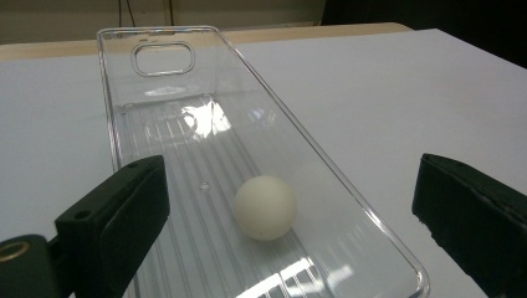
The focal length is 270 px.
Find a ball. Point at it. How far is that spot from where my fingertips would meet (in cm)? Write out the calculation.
Where the fingertips would meet: at (286, 167), depth: about 11.4 cm
Ball: at (265, 206), depth: about 16.1 cm
Ahead = object depth - fingertip depth = 16.1 - 11.4 = 4.7 cm
Right of the fingertips: about -0.9 cm
Down from the fingertips: about 2.7 cm
Distance = sqrt(ahead^2 + right^2 + down^2) = sqrt(4.7^2 + (-0.9)^2 + 2.7^2) = 5.5 cm
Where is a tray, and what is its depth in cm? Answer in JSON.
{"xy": [155, 93], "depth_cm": 28.7}
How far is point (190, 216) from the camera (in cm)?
18.9
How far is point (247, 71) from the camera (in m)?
0.202
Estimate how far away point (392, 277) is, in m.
0.116
